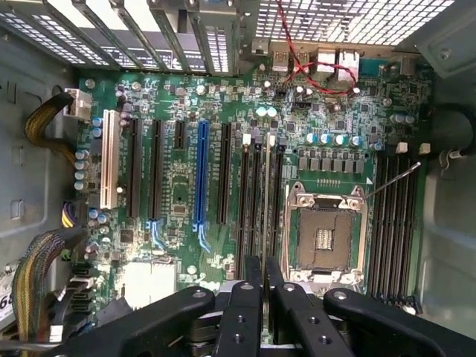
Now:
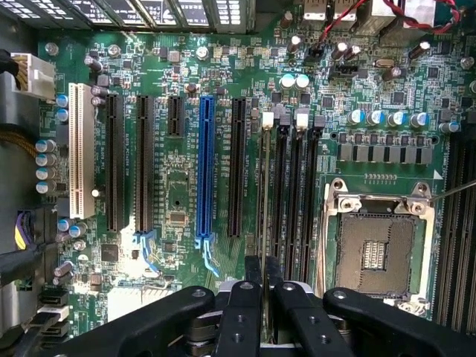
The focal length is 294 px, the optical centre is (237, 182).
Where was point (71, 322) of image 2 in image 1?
[94, 290]
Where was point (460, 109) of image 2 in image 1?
[384, 134]
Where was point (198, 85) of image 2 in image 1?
[197, 113]
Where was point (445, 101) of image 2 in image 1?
[373, 128]
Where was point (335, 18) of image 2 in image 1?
[294, 70]
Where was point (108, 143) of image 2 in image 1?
[130, 154]
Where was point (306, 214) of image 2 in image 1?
[275, 208]
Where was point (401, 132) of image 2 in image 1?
[343, 150]
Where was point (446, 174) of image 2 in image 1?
[375, 180]
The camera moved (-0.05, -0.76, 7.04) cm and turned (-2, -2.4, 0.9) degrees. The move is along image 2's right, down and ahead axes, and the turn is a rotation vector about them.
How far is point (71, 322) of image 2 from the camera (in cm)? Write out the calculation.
Same point in image 1: (94, 290)
Lens distortion: small
With the camera's turn undone = (94, 290) rotated by (2, 2.4, -0.9) degrees = (112, 279)
Shift in y = 279 - 322 = -43 px
Pixels from centre = 279 - 182 = 97 px
Depth = (focal length * move down - pixels from centre * move ahead) / shift = (294 * (-0.76) - 97 * 7.04) / (-43) = (-223.44 - 682.88) / (-43) = -906.32 / (-43) = 21.1 cm
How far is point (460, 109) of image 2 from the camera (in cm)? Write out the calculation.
Same point in image 1: (384, 134)
Lens distortion: small
With the camera's turn undone = (384, 134) rotated by (2, 2.4, -0.9) degrees = (400, 120)
Shift in x = 400 - 460 = -60 px
Pixels from centre = 400 - 237 = 163 px
Depth = (focal length * move right - pixels from centre * move ahead) / shift = (294 * (-0.05) - 163 * 7.04) / (-60) = (-14.7 - 1147.52) / (-60) = -1162.22 / (-60) = 19.4 cm
